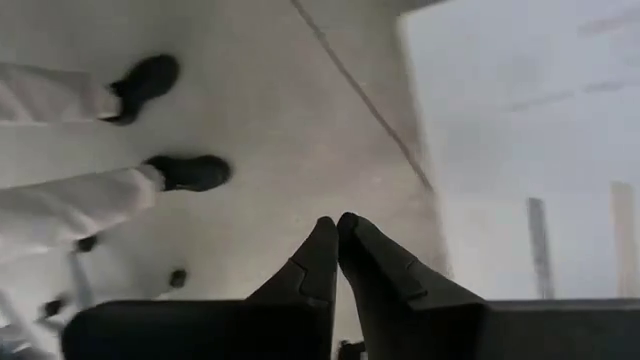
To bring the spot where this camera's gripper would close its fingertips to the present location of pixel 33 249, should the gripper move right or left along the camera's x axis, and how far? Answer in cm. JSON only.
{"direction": "left", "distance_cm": 57.2}

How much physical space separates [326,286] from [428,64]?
11.8 centimetres

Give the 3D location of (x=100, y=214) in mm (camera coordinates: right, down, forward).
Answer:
(-524, 80, 773)

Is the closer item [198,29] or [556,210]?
[556,210]

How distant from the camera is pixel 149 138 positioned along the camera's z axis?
1081 millimetres

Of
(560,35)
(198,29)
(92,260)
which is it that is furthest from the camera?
(92,260)

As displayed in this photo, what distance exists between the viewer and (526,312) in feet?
0.11

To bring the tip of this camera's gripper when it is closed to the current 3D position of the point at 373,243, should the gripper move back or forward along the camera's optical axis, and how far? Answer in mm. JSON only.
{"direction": "back", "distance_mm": 25}

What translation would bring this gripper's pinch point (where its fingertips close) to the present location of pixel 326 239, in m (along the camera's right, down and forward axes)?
(-0.008, -0.003, -0.023)

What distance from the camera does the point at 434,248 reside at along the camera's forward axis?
102.5 centimetres

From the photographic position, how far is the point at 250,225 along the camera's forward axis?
43.67 inches

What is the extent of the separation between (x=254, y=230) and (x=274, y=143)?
31.1cm

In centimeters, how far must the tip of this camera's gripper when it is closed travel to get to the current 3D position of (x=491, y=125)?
8.8

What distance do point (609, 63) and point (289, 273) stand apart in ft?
0.51

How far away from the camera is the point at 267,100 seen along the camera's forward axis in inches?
39.00

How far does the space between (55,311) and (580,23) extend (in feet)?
5.95

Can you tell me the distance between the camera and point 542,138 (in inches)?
5.64

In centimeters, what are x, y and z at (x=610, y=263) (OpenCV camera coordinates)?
(13.8, 3.9, 15.2)

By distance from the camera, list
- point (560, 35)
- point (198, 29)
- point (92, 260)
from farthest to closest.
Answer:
1. point (92, 260)
2. point (198, 29)
3. point (560, 35)

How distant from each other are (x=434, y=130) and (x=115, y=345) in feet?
0.47

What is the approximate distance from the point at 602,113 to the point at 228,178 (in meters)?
1.02

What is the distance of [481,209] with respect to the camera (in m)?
0.16

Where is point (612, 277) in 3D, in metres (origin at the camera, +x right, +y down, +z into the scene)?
(0.140, 0.046, 0.154)

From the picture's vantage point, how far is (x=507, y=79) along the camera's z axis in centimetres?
14.0

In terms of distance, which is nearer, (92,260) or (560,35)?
(560,35)

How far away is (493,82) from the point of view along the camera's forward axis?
141 mm

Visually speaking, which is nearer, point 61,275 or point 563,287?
point 563,287
